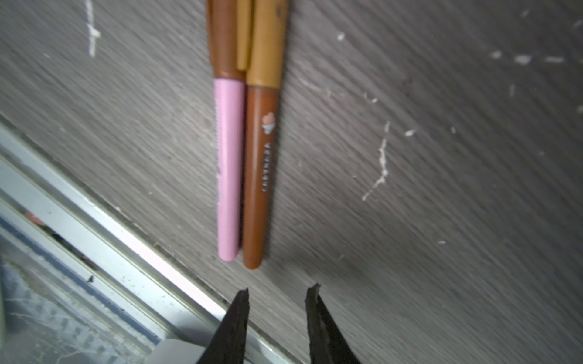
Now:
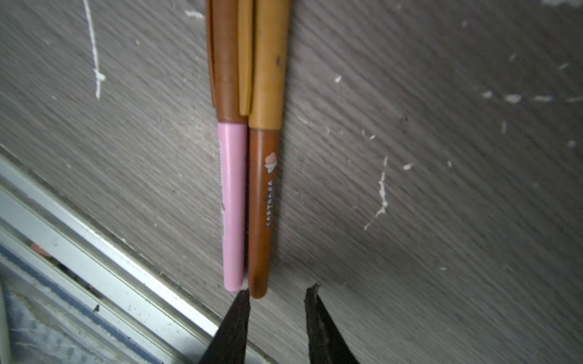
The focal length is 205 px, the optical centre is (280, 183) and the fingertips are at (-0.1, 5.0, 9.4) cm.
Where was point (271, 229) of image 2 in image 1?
[267, 196]
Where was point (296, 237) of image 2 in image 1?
[293, 207]
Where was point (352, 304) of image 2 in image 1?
[348, 278]
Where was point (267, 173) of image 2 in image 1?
[264, 135]
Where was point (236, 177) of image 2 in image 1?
[233, 139]
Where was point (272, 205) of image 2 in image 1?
[269, 170]
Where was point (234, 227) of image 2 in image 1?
[230, 193]
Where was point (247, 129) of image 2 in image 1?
[245, 87]
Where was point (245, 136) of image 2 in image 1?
[242, 94]
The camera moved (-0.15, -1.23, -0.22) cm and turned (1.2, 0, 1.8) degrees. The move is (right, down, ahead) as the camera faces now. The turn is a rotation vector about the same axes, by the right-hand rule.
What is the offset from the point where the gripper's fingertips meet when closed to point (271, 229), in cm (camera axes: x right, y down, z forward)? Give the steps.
Match in image 1: (267, 196)
Lens distortion: small
Without the rotation = (267, 196) rotated by (-1.2, 0, -1.8) degrees = (267, 201)
Disparity in y = 201 − 229 = -28 px
Pixels from centre = 201 − 183 = 18 px
Depth = (focal length × move down − pixels from centre × move ahead) ÷ disparity = (205 × (-1.23) − 18 × (-0.22)) ÷ (-28) = (-252.15 − (-3.96)) ÷ (-28) = -248.19 ÷ (-28) = 8.9 cm
Right of the camera = (x − centre x) × depth ÷ focal length = (271 − 280) × 8.9 ÷ 205 = -0.4 cm
Down from the camera = (y − centre y) × depth ÷ focal length = (229 − 183) × 8.9 ÷ 205 = 2.0 cm
Offset = (right, down, depth) − fingertips = (-0.4, 2.0, 8.9) − (-0.1, 5.0, 9.4) = (-0.3, -3.0, -0.5) cm
Would closing now pinch that exact spot? no
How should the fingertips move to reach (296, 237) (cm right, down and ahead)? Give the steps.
Match in image 1: (293, 207)
Lens distortion: small
Without the rotation = (293, 207) rotated by (-1.2, 0, -1.8) degrees = (294, 211)
Disparity in y = 211 − 237 = -26 px
Pixels from centre = 211 − 183 = 28 px
Depth = (focal length × move down − pixels from centre × move ahead) ÷ disparity = (205 × (-1.23) − 28 × (-0.22)) ÷ (-26) = (-252.15 − (-6.16)) ÷ (-26) = -245.99 ÷ (-26) = 9.5 cm
Right of the camera ≈ 0.8 cm
Down from the camera ≈ 2.3 cm
Offset = (right, down, depth) − fingertips = (0.8, 2.3, 9.5) − (-0.1, 5.0, 9.4) = (0.9, -2.7, 0.1) cm
Would closing now pinch that exact spot? no
